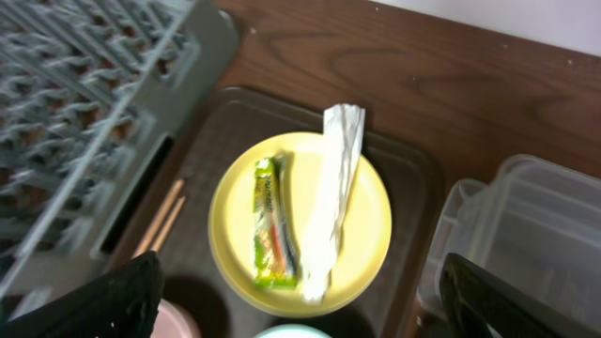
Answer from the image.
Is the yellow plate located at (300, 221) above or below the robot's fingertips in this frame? above
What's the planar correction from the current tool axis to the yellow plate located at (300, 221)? right: 2 mm / down: 117 mm
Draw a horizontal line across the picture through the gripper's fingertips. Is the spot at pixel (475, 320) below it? yes
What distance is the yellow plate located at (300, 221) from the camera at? 327 mm
